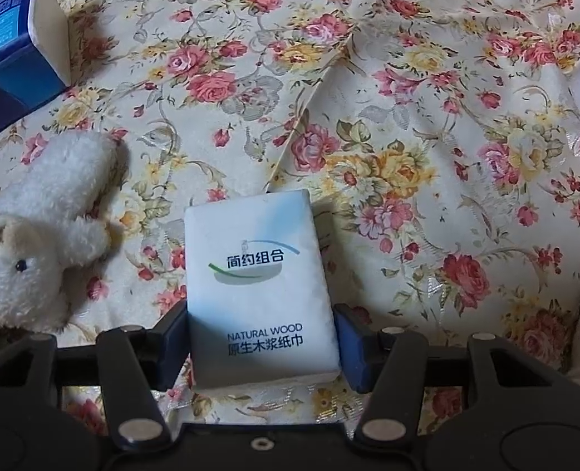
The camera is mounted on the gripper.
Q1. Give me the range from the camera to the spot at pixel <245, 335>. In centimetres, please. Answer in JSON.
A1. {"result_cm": 12.1}

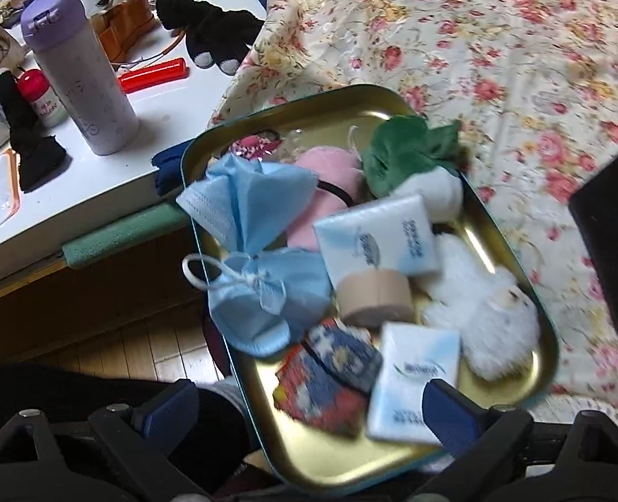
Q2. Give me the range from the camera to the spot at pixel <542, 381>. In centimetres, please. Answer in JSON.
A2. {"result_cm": 22.8}

